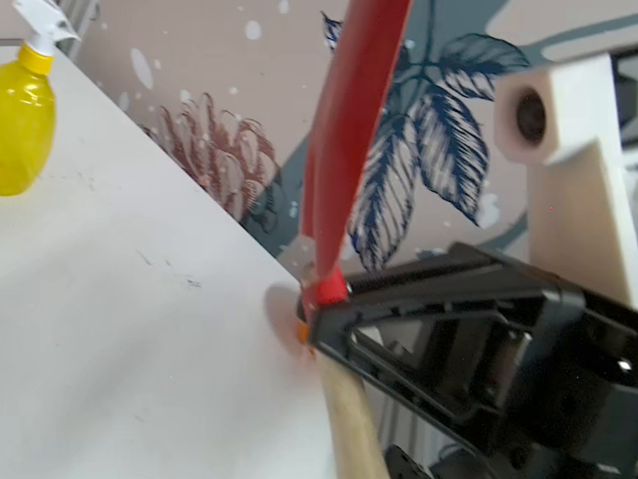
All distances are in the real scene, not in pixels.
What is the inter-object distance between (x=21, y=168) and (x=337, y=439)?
38.8 cm

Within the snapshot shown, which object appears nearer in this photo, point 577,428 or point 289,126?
point 577,428

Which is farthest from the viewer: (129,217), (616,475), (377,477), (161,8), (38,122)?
(161,8)

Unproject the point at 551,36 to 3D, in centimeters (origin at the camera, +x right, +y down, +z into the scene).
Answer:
(24.5, -21.4, 66.3)

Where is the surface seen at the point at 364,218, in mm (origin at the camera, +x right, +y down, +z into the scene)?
(56, -28, 770)

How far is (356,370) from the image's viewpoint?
0.198 m

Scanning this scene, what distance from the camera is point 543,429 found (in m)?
0.200

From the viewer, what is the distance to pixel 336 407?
0.684 feet

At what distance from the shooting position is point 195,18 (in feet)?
2.378

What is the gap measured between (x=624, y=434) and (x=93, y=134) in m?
0.623

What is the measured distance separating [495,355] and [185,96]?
2.233 ft

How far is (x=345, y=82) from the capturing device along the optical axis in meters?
0.172

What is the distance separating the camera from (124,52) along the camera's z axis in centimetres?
76.4

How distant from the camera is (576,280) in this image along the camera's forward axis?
0.735ft

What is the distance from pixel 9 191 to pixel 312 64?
0.453 m

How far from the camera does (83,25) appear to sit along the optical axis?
756 millimetres

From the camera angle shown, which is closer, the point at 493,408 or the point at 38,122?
the point at 493,408

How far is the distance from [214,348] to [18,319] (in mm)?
214

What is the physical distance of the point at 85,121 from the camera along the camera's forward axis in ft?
2.046

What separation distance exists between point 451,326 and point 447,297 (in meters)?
0.025

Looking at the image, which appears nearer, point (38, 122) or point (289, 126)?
point (38, 122)

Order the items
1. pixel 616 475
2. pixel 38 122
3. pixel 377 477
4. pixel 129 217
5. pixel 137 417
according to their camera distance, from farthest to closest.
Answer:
pixel 129 217
pixel 38 122
pixel 137 417
pixel 377 477
pixel 616 475

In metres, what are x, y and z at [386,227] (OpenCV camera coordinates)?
(0.087, -0.016, 0.768)
